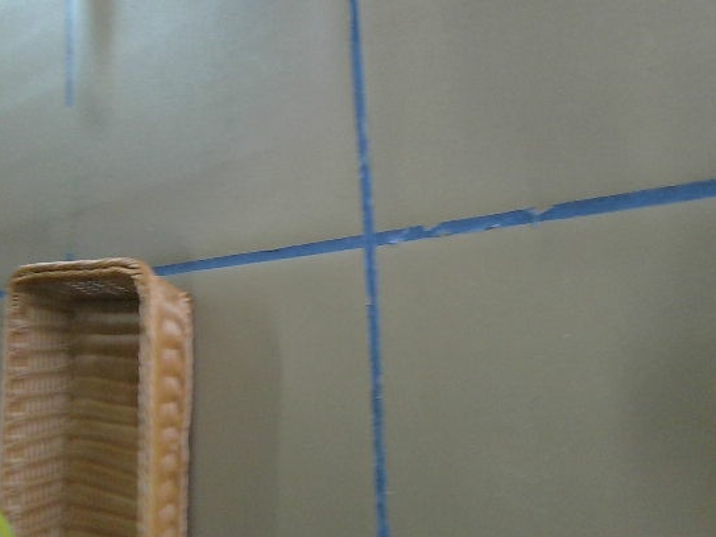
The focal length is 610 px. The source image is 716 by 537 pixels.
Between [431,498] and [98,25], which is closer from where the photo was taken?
[431,498]

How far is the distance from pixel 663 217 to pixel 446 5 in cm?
21.1

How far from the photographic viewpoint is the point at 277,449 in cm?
50.4

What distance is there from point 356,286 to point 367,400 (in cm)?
8.5

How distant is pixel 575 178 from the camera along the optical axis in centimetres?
37.8

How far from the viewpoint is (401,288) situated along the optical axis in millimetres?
446

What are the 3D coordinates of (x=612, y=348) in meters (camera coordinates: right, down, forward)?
(0.151, 0.048, 0.365)

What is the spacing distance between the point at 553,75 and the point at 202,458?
0.43 metres

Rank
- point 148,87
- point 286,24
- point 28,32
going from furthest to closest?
point 28,32 → point 148,87 → point 286,24

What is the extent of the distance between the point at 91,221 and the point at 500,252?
0.47 m

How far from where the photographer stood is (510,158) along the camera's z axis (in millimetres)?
403

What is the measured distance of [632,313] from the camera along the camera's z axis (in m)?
0.36

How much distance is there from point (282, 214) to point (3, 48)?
0.56 metres

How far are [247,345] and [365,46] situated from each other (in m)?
0.27

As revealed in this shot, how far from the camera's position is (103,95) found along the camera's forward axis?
0.66 meters

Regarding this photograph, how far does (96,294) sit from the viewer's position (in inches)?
24.11

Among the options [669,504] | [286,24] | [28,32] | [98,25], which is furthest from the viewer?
[28,32]

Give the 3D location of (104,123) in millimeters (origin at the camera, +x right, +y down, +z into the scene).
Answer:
(-276, -158, 659)

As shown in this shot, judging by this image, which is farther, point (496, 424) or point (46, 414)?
point (46, 414)

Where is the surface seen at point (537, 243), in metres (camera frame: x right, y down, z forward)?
(0.115, -0.016, 0.391)

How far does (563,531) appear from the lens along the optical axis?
14.85 inches

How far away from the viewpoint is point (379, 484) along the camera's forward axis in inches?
17.75

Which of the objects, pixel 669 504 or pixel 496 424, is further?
pixel 496 424
